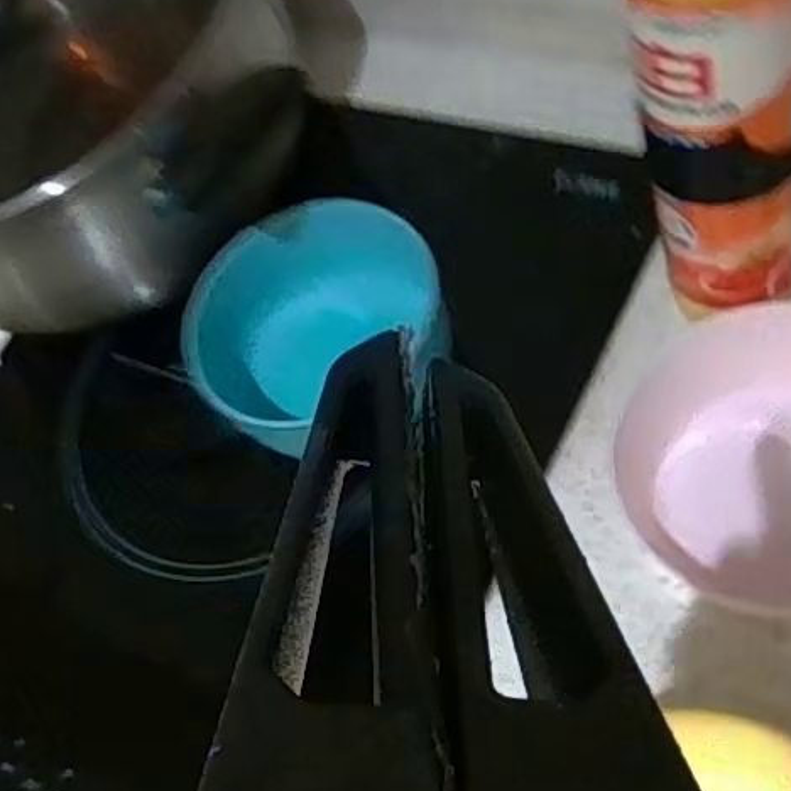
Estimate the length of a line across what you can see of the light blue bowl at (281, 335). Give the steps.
True size ≈ 12.0 cm
Endpoints: (194, 393), (425, 243)
Size in pixels = √((425 − 194)² + (393 − 243)²) = 275 px
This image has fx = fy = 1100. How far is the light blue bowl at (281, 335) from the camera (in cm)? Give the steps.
Depth = focal length × true size / size in pixels = 1100 × 12.0 / 275 = 48.0 cm
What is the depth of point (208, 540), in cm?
49.7
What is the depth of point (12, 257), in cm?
49.5
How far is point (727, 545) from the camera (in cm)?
42.5
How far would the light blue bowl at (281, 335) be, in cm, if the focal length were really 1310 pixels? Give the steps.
Depth = focal length × true size / size in pixels = 1310 × 12.0 / 275 = 57.2 cm
